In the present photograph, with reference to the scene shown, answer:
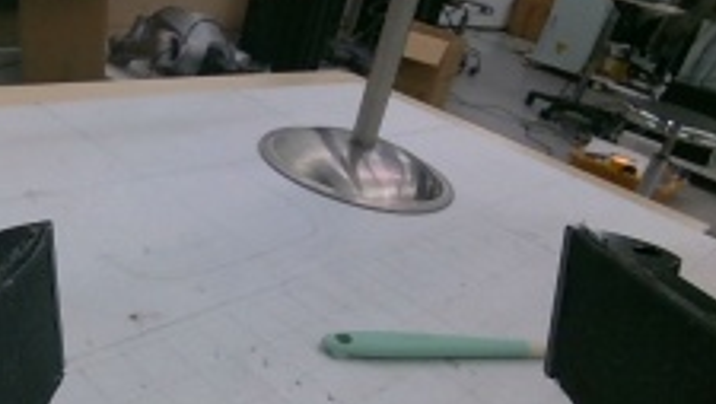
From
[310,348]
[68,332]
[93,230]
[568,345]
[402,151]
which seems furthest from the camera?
[402,151]

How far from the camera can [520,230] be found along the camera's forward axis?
50.8 cm

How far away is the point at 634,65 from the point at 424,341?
12.907ft

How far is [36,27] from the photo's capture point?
214.7 cm

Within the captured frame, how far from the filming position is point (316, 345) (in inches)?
12.13

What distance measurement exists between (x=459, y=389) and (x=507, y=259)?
159 mm

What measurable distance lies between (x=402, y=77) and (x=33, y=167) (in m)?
2.838

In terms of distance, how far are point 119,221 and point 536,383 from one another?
0.729ft

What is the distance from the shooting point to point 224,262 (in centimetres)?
34.9

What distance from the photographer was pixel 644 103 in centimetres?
245.5

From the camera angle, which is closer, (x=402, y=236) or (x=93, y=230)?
(x=93, y=230)

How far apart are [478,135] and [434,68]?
2.418m

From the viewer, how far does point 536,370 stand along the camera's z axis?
344mm

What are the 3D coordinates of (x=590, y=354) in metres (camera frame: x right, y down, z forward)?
(0.031, 0.021, 0.098)

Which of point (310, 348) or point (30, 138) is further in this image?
point (30, 138)

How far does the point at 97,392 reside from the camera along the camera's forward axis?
238 millimetres

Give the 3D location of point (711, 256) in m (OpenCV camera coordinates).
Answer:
(0.262, 0.042, 0.571)

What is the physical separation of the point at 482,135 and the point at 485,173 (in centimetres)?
11.9

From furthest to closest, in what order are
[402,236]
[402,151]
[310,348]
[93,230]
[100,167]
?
[402,151] > [402,236] > [100,167] > [93,230] > [310,348]

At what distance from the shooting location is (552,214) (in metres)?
0.559

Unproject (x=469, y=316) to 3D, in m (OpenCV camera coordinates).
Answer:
(0.056, 0.060, 0.372)

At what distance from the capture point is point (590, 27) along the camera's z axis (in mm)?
4027

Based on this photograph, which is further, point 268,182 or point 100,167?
point 268,182
